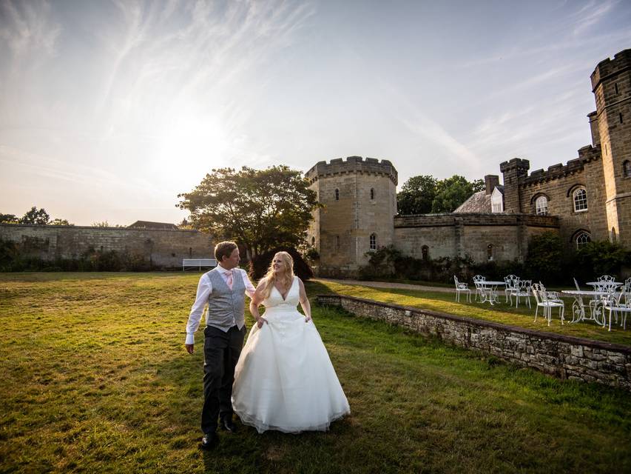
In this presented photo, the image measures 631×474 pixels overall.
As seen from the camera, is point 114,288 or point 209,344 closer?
point 209,344

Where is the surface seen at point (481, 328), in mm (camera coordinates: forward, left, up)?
(6668, -3665, -2014)

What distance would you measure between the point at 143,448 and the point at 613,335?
31.5 feet

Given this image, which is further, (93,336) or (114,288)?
(114,288)

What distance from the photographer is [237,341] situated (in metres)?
3.77

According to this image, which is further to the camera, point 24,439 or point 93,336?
point 93,336

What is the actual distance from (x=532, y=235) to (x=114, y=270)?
32.3 metres

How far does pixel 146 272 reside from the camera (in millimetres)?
23124

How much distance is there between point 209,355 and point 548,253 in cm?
2510

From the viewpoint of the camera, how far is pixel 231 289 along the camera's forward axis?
373cm

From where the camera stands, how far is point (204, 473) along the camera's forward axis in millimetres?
2807

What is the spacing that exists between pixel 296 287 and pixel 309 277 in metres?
13.5

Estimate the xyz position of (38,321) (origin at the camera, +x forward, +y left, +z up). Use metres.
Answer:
(8.51, 7.79, -2.39)

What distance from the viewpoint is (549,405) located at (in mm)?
4312

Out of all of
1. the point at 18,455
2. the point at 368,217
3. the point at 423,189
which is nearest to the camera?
the point at 18,455

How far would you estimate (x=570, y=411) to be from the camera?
4.13 meters

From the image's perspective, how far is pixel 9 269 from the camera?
20240 mm

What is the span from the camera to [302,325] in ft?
12.4

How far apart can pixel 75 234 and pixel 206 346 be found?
28.3 meters

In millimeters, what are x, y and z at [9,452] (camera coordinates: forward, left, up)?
(3031, 3064, -2156)

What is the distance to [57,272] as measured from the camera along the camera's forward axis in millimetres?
20368

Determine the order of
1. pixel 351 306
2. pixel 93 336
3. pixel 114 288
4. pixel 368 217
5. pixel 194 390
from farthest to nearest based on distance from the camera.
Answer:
1. pixel 368 217
2. pixel 114 288
3. pixel 351 306
4. pixel 93 336
5. pixel 194 390

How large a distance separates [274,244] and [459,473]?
15910 mm
